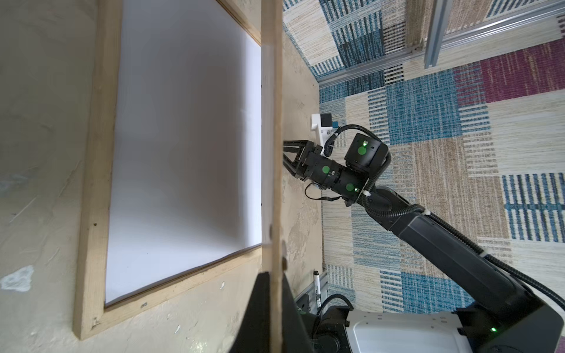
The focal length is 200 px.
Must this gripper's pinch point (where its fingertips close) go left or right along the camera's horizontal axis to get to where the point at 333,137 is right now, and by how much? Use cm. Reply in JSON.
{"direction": "right", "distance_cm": 13.2}

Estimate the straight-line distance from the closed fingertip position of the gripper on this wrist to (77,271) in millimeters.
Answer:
197

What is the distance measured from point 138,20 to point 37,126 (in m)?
0.157

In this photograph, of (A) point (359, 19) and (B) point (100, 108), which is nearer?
(B) point (100, 108)

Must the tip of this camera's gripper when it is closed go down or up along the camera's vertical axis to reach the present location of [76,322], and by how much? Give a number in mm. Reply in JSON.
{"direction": "down", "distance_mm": 77}

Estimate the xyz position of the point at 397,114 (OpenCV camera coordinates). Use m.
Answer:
(0.453, -0.188, 0.711)

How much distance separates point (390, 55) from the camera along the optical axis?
2.385 feet

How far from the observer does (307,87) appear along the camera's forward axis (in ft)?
2.347

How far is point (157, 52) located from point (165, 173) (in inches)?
5.79

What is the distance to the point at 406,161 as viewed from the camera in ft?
2.221

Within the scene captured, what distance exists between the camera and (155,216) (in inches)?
9.42

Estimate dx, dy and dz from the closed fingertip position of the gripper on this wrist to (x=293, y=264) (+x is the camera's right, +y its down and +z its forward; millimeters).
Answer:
(59, 188, 440)

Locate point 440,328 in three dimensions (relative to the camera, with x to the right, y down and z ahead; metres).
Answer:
(0.289, 0.252, 0.338)

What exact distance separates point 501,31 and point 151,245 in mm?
1011

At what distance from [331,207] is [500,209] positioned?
1.524 ft

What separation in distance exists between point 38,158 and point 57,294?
108 millimetres

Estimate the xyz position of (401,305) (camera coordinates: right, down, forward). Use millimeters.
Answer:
(420, 408, 639)

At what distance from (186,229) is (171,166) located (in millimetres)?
82

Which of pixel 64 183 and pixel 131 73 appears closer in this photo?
pixel 64 183

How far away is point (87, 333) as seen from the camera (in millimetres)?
182

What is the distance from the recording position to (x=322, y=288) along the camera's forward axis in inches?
28.49

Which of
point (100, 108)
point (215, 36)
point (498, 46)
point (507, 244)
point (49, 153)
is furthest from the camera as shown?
point (498, 46)

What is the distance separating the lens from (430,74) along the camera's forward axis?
671mm

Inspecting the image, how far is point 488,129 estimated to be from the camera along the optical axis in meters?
0.577

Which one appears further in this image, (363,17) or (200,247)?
(363,17)

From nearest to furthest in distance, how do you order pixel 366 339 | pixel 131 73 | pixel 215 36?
1. pixel 131 73
2. pixel 215 36
3. pixel 366 339

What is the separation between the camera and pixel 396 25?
619 millimetres
